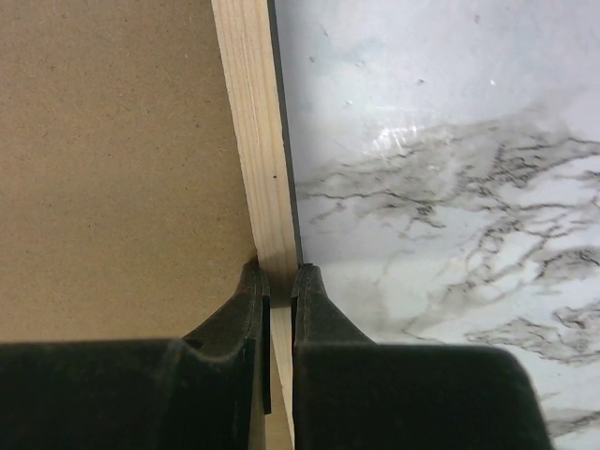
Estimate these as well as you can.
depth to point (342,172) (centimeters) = 14.0
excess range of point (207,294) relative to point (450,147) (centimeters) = 2.8
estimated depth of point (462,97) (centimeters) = 12.6
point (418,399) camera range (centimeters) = 3.0
